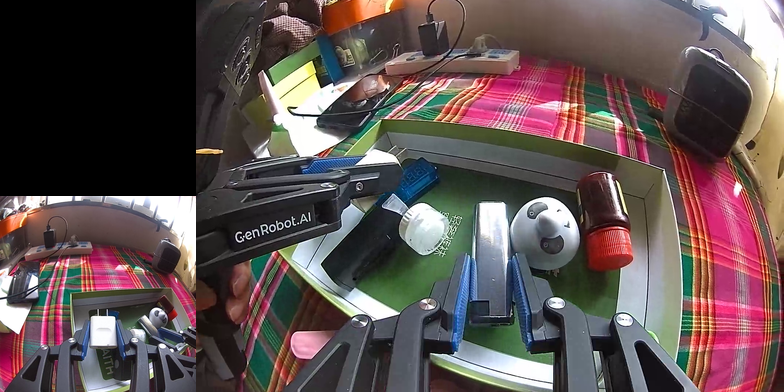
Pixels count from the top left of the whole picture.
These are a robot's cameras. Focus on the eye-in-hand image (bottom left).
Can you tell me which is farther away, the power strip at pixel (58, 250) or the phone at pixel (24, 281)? The power strip.
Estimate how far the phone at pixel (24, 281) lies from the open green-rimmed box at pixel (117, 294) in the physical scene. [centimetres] Roughly 20.0 centimeters.
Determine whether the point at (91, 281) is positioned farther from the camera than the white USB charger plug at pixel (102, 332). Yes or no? Yes.
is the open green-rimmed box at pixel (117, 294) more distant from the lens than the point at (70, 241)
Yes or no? No.
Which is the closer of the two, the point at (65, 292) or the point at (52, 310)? The point at (52, 310).
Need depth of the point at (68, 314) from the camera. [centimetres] Roughly 14.7 centimeters.
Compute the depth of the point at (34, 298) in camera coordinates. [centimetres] Roughly 14.7 centimeters.
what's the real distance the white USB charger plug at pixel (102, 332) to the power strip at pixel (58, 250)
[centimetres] Roughly 28.8 centimeters.
